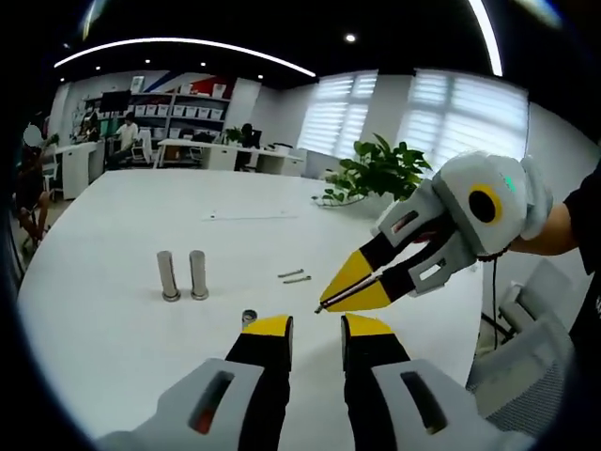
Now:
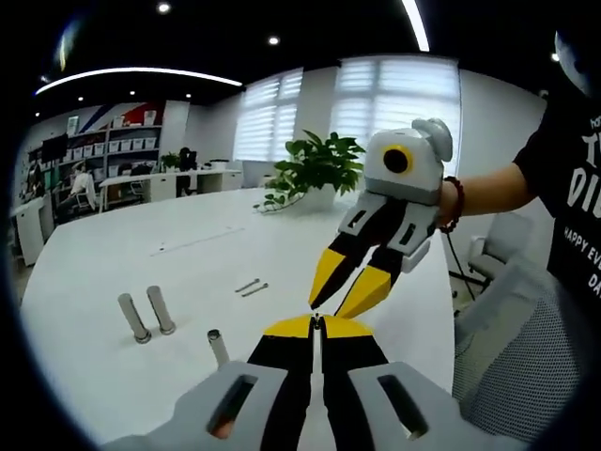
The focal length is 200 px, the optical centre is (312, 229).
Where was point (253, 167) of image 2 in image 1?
[316, 159]
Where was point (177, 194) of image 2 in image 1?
[236, 168]
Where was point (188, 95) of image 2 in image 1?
[260, 76]
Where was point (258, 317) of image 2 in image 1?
[294, 306]
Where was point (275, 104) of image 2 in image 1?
[347, 101]
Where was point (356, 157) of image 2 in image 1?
[420, 172]
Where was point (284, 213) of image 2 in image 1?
[340, 211]
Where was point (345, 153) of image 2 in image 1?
[410, 165]
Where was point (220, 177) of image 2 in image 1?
[281, 161]
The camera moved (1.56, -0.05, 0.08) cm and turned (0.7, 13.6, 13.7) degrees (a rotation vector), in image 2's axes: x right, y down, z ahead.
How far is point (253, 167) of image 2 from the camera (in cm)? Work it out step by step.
Same point in image 1: (316, 159)
Lens distortion: small
Without the rotation = (316, 159) rotated by (-0.7, -13.6, -13.7) degrees = (251, 166)
Disparity in x = 251 − 253 = -2 px, too small to triangulate
Depth by eye ≈ 168.1 cm
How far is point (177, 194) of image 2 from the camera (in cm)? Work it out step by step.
Same point in image 1: (236, 168)
Lens distortion: too large to triangulate
Depth by eye ≈ 293.2 cm
